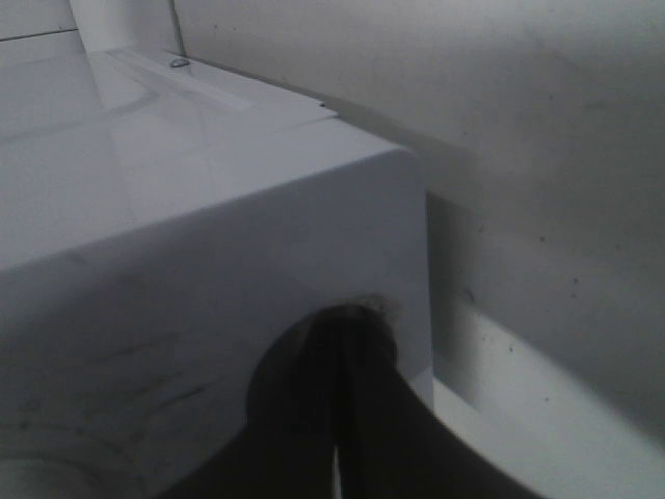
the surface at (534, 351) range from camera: 118 millimetres.
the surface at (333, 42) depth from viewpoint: 156 millimetres.
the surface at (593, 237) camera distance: 95 millimetres.
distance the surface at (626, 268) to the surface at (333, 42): 103 millimetres.
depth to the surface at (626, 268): 91 millimetres.
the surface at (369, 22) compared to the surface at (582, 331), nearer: The surface at (582, 331).
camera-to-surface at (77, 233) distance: 80 millimetres.
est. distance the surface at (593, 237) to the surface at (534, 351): 35 millimetres.
